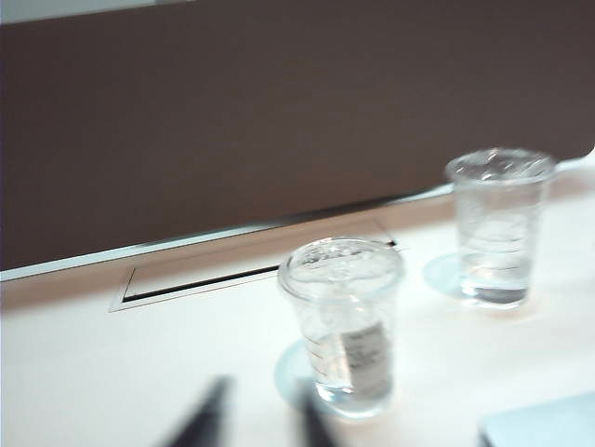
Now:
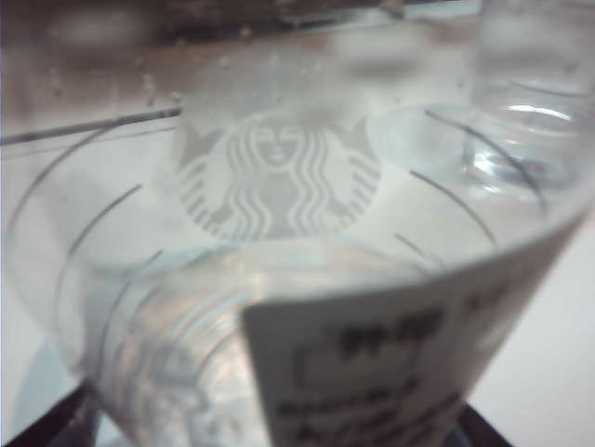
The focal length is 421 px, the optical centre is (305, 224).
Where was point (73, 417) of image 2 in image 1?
on the gripper
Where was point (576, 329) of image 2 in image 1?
[480, 356]
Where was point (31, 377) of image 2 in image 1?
[289, 353]
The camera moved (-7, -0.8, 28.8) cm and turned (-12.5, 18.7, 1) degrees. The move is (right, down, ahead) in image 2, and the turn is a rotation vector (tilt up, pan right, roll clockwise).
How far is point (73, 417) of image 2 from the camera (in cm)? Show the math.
In image 1: it moves with the camera, so can't triangulate
Depth ≈ 8.5 cm
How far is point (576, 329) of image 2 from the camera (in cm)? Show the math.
In image 1: (480, 356)
Lens distortion: small
Without the rotation = (480, 356) rotated by (12.5, -18.7, -1) degrees = (331, 252)
Shift in x = 331 - 576 = -245 px
Pixels from centre = 331 - 305 = 26 px
Depth = (focal length · move right - pixels from centre · move ahead) / shift = (421 · (-7) - 26 · 28.8) / (-245) = (-2947 - 748.8) / (-245) = -3695.8 / (-245) = 15.1 cm
